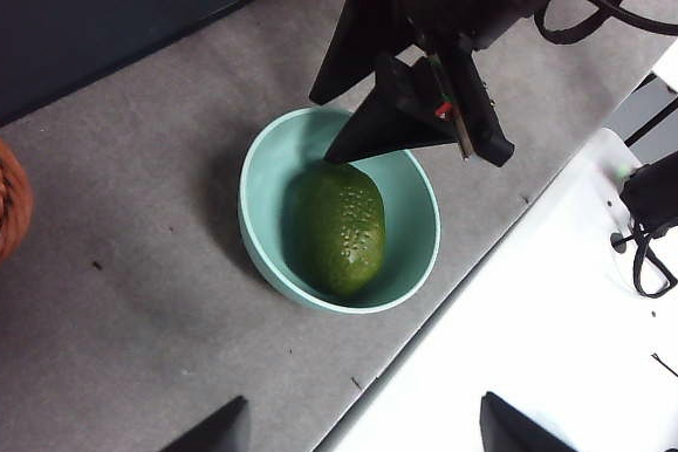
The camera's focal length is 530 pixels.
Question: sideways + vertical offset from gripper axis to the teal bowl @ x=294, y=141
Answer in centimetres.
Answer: 4.4 centimetres left, 3.9 centimetres up

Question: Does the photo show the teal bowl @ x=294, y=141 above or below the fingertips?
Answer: Above

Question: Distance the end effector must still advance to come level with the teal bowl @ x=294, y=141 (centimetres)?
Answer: About 21.7 centimetres

